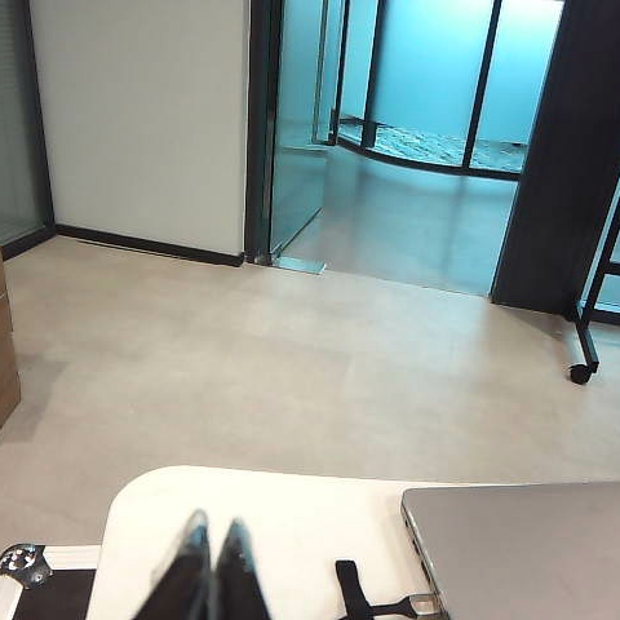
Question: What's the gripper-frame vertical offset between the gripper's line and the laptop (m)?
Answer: I'd say 0.236 meters down.

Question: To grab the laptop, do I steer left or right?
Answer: Right, as far as I can tell.

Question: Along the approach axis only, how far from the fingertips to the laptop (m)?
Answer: About 0.191 meters, forward only.

